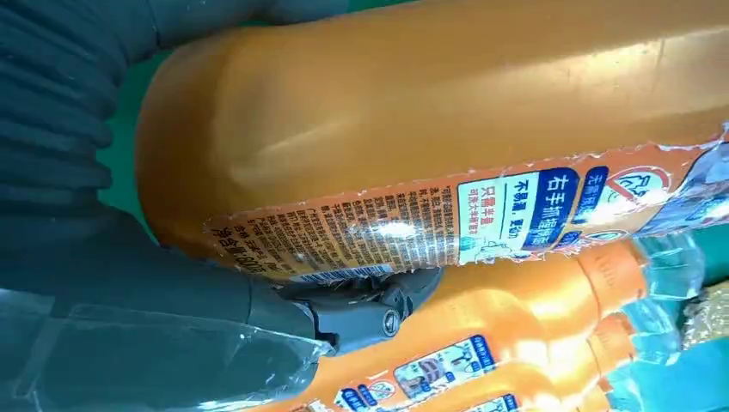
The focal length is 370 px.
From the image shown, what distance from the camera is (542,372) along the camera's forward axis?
244 mm

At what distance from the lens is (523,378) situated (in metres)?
0.242

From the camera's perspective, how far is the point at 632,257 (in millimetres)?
202

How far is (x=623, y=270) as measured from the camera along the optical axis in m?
0.200

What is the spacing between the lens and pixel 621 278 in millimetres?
200

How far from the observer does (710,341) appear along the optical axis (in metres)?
0.397

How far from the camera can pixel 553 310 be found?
19.5 centimetres
